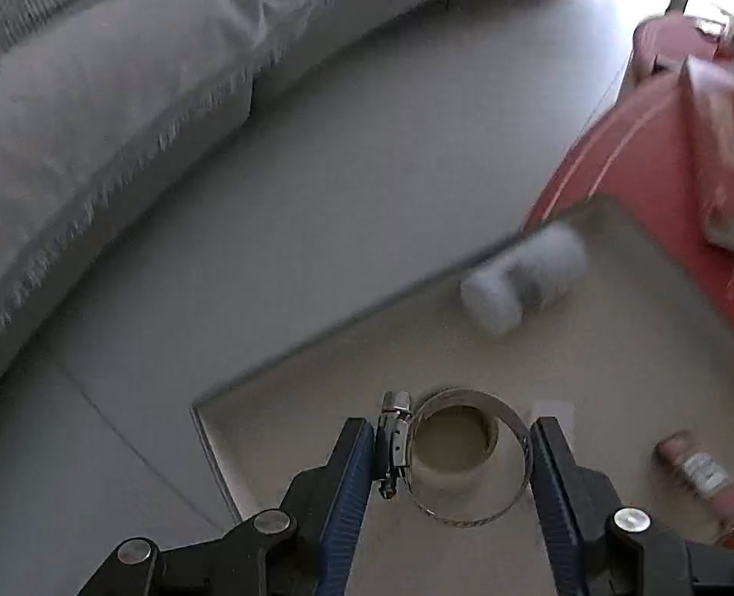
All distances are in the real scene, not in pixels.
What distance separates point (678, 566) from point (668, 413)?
211mm

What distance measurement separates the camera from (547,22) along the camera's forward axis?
1330 mm

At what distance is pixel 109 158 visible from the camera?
0.595 m

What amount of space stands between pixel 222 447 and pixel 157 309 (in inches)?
26.50

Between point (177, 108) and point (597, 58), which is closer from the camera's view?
point (177, 108)

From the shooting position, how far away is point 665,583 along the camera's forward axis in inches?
1.98

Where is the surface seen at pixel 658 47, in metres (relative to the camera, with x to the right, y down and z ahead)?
(0.466, -0.434, 0.602)

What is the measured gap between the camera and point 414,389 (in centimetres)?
25.0

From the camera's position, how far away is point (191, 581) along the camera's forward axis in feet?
0.220

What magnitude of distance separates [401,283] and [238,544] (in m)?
0.761

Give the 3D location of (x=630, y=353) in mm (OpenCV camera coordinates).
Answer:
(154, 32, 246)

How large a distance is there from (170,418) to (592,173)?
0.695m

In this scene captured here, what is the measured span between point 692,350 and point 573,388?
0.088 meters

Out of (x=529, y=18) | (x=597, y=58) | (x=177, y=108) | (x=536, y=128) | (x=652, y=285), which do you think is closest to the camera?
(x=652, y=285)

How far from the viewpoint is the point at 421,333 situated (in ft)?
0.877

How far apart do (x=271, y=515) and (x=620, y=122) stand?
1.402 ft

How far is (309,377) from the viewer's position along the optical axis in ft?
0.838

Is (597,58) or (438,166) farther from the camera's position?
(597,58)

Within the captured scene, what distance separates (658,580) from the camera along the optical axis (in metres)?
0.051

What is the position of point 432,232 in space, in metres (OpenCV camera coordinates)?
(0.121, -0.124, 0.878)

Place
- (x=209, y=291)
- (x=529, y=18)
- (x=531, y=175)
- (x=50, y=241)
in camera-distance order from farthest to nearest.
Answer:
1. (x=529, y=18)
2. (x=531, y=175)
3. (x=209, y=291)
4. (x=50, y=241)

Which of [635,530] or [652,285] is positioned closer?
[635,530]

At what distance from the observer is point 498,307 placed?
237mm
